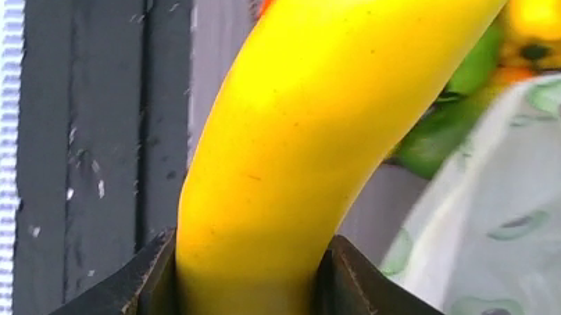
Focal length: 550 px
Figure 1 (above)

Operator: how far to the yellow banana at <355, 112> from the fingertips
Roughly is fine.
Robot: about 66 mm
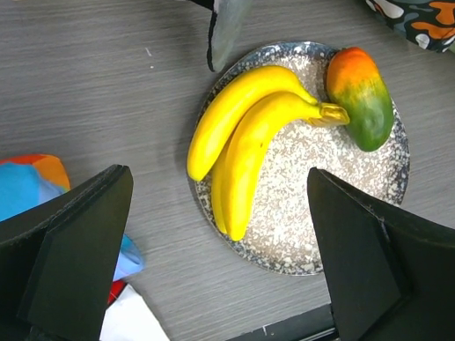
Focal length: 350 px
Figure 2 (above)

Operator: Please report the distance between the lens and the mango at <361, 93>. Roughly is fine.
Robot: about 377 mm
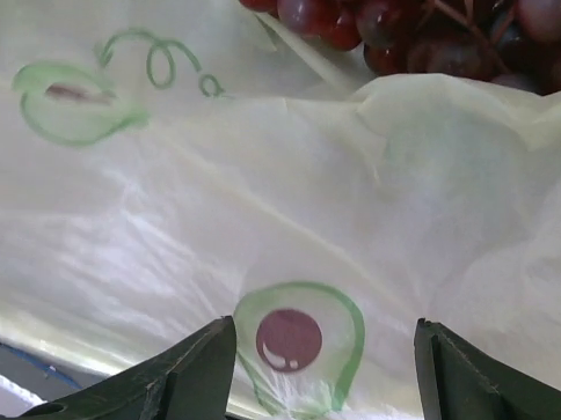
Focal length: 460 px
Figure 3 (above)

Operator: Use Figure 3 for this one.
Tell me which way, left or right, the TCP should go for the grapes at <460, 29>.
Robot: right
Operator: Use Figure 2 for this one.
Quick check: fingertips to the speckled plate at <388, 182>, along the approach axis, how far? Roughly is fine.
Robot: about 143 mm
